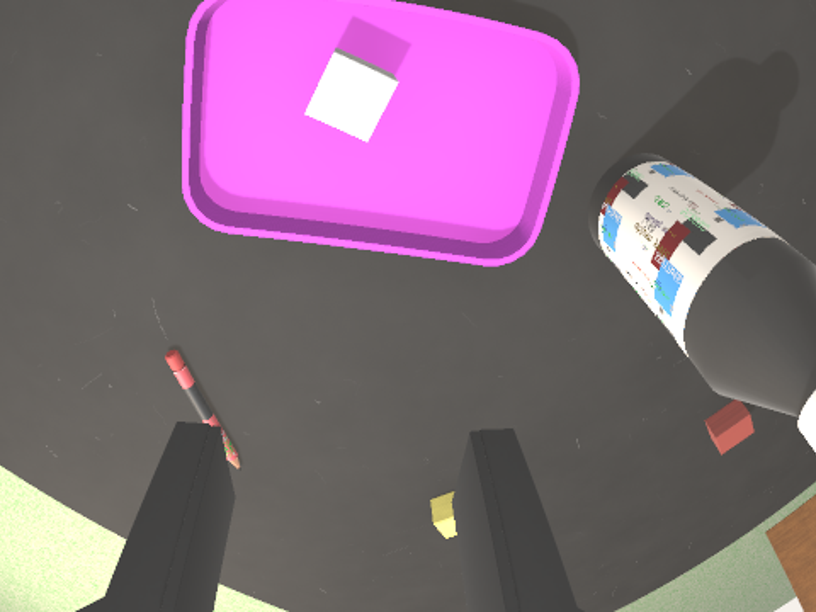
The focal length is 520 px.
What's the distance between the gripper's fingertips and the block @ <352, 94>?
[A] 8.1 centimetres
[B] 16.8 centimetres
Answer: [B] 16.8 centimetres
What's the distance between the gripper's fingertips and the block @ <730, 425>?
[A] 41.1 centimetres
[B] 77.1 centimetres
[C] 144.5 centimetres
Answer: [A] 41.1 centimetres
What's the distance between the gripper's fingertips and the tray @ <425, 153>?
[A] 19.9 centimetres
[B] 31.4 centimetres
Answer: [A] 19.9 centimetres
What's the distance between the gripper's fingertips and the bottle @ <731, 296>?
[A] 28.1 centimetres
[B] 89.4 centimetres
[C] 50.1 centimetres
[D] 15.7 centimetres
Answer: [D] 15.7 centimetres
What's the distance between the gripper's fingertips and the block @ <444, 514>?
[A] 17.8 centimetres
[B] 33.5 centimetres
Answer: [B] 33.5 centimetres
What's the distance between the gripper's fingertips and the surface at <247, 250>?
[A] 46.0 centimetres
[B] 21.3 centimetres
Answer: [B] 21.3 centimetres
what is distance of the pen @ <198, 400> to the camera
[A] 18.8 centimetres
[B] 33.5 centimetres
Answer: [B] 33.5 centimetres
The distance from the gripper fingertips to the surface at <11, 243> is what?
[A] 12.4 centimetres
[B] 8.1 centimetres
[C] 19.1 centimetres
[D] 29.4 centimetres
Answer: [D] 29.4 centimetres
